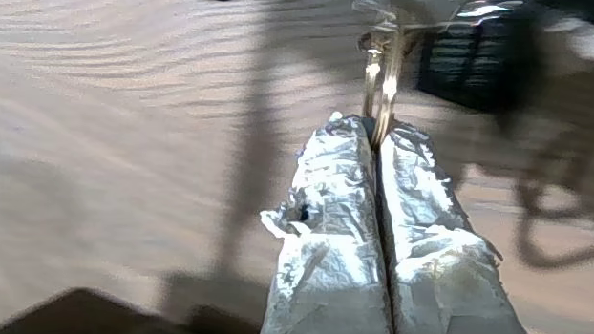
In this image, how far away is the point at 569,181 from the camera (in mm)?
291

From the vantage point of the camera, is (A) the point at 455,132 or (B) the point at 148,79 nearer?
(A) the point at 455,132

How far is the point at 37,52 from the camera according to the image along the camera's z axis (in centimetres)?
40.0

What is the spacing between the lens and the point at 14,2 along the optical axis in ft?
1.288

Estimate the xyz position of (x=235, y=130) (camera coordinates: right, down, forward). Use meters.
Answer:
(-0.035, -0.021, 0.358)

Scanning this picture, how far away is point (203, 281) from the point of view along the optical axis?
16.26 inches

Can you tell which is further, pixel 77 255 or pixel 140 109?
pixel 77 255

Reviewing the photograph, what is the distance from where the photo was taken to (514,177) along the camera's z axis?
301mm

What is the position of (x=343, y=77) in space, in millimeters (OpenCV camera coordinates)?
(24, -46, 319)

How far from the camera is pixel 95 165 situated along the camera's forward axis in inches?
16.32

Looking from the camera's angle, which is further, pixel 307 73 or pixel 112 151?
pixel 112 151

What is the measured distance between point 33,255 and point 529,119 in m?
0.375

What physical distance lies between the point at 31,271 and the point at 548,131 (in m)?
0.394

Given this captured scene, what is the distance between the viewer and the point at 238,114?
35.3 centimetres

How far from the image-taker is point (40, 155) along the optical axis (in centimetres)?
43.3

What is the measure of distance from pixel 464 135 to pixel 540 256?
7.4cm

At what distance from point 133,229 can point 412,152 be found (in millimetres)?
350

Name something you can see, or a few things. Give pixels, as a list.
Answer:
- small metal zip pull ring (381, 80)
